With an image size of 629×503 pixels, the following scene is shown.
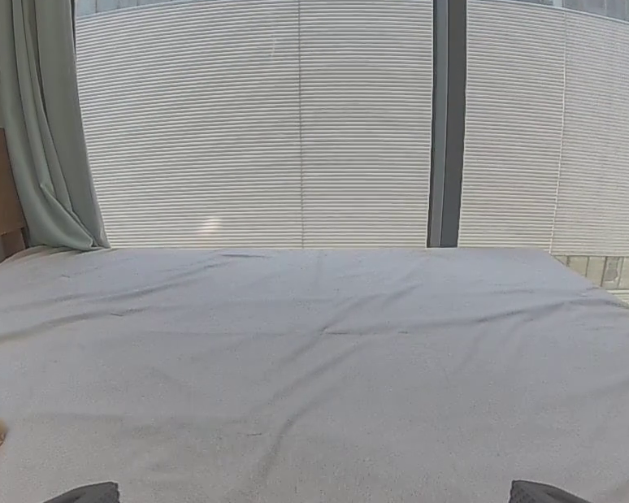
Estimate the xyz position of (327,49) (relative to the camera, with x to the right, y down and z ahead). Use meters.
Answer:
(0.048, -0.725, 1.437)

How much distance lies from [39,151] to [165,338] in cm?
100.9

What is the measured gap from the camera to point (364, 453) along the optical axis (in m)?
0.475

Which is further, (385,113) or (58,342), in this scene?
(385,113)

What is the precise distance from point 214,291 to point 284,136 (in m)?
0.712

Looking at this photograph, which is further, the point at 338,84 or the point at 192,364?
the point at 338,84

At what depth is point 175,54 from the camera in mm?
1424

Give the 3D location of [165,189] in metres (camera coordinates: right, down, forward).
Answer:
(-0.559, -0.235, 1.530)

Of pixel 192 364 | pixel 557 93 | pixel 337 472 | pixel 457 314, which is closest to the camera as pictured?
pixel 337 472

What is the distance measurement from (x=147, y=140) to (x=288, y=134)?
52.7 cm

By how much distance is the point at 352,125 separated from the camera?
4.936 ft

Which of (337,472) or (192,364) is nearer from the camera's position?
(337,472)

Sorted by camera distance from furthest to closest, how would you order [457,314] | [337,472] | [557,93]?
[557,93]
[457,314]
[337,472]

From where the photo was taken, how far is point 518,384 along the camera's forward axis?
0.605 meters

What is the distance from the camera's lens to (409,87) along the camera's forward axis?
1472mm

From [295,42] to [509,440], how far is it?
1.407 meters

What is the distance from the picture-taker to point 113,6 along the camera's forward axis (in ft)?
4.493

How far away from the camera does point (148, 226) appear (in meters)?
1.557

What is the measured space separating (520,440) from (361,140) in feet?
4.030

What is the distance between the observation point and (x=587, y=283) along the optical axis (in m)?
1.074

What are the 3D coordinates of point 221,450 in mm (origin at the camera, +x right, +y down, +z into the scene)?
(-116, 245, 482)

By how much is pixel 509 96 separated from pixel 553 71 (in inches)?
7.68

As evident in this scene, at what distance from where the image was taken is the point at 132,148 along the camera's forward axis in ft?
4.886
